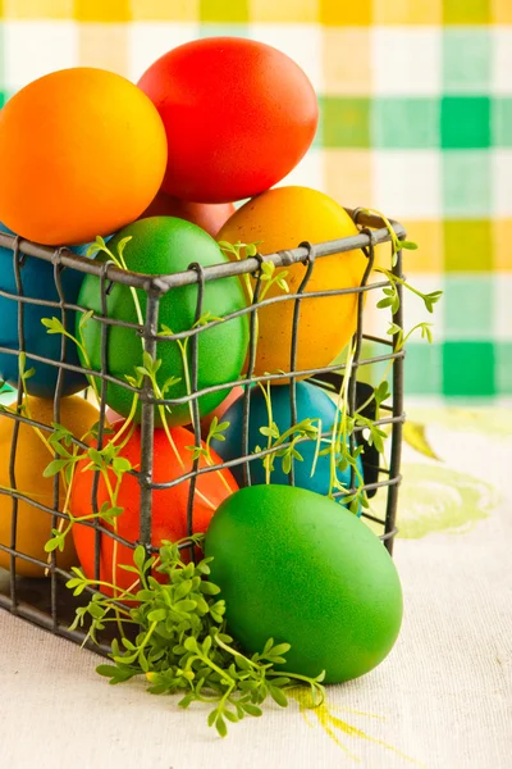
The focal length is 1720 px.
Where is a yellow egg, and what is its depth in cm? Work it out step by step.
Pixel: (328, 272)
Edges: (289, 187), (312, 367)
Size in pixels = sqrt((312 - 289)^2 + (367 - 187)^2) = 181 px
Actual size ≈ 4.9 cm
Depth = focal length * actual size / size in pixels = 1720 * 4.9 / 181 = 46.6 cm
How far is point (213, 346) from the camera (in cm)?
43.6
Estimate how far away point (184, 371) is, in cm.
43.1
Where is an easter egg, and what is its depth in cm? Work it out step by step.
Pixel: (173, 314)
Edges: (158, 217), (183, 422)
Size in pixels = sqrt((183 - 158)^2 + (422 - 217)^2) = 207 px
Actual size ≈ 5.2 cm
Depth = focal length * actual size / size in pixels = 1720 * 5.2 / 207 = 43.2 cm
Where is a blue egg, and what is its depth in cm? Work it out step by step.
Pixel: (283, 421)
Edges: (222, 417), (360, 462)
Size in pixels = sqrt((360 - 222)^2 + (462 - 417)^2) = 145 px
Actual size ≈ 4.1 cm
Depth = focal length * actual size / size in pixels = 1720 * 4.1 / 145 = 48.6 cm
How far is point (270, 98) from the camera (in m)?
0.471
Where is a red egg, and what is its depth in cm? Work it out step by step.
Pixel: (231, 117)
Edges: (196, 40), (264, 190)
Size in pixels = sqrt((264 - 196)^2 + (190 - 40)^2) = 165 px
Actual size ≈ 4.5 cm
Depth = focal length * actual size / size in pixels = 1720 * 4.5 / 165 = 46.9 cm
